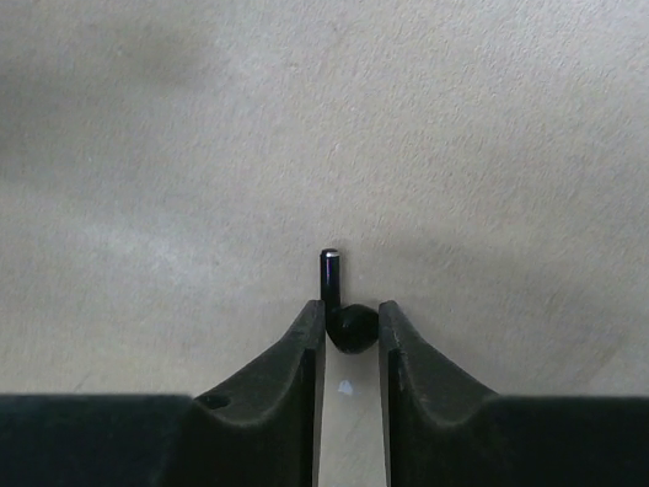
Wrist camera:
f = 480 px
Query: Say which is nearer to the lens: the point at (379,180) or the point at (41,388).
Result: the point at (379,180)
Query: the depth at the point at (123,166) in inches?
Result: 6.0 inches
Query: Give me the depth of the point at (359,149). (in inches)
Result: 5.7 inches
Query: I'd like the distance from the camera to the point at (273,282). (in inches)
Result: 6.2 inches
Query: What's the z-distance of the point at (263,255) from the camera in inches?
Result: 6.1 inches
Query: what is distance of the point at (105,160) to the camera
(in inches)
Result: 6.1 inches
